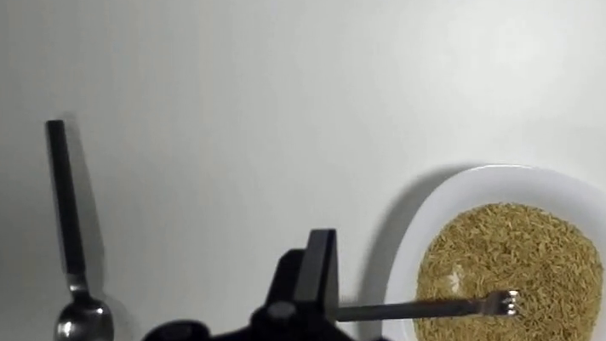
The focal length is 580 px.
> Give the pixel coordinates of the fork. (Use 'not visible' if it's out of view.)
(449, 309)
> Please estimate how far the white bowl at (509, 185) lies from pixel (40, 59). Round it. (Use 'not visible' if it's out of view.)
Close to 36 centimetres.
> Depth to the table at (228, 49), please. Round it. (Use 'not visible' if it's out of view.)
I'd estimate 45 centimetres.
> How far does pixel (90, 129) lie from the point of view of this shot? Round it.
Somewhere near 45 centimetres.
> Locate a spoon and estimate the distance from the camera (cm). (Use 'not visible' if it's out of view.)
(68, 218), 45 centimetres
